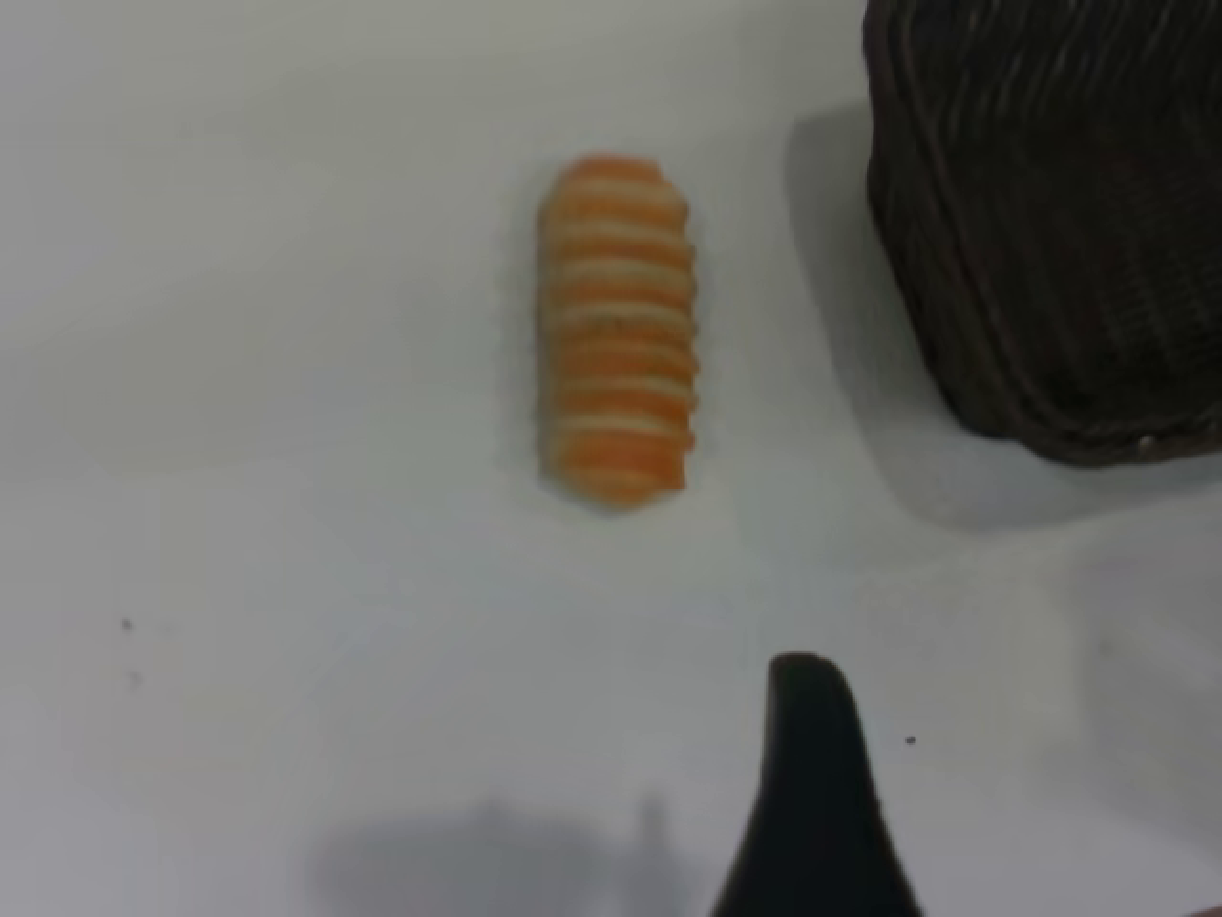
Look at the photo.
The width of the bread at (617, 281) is 62 mm.
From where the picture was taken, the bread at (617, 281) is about 458 mm away.
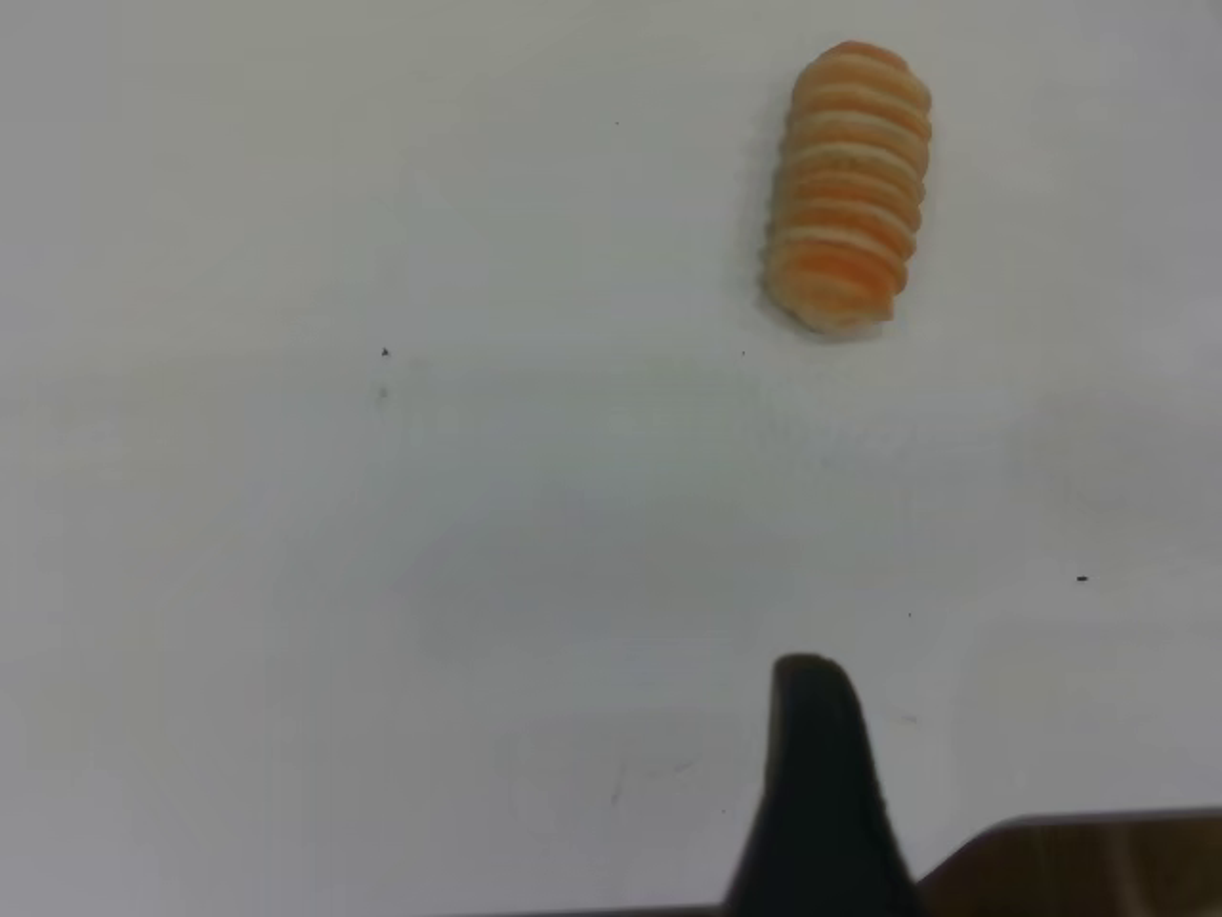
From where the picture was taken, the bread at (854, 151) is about 503 mm away.
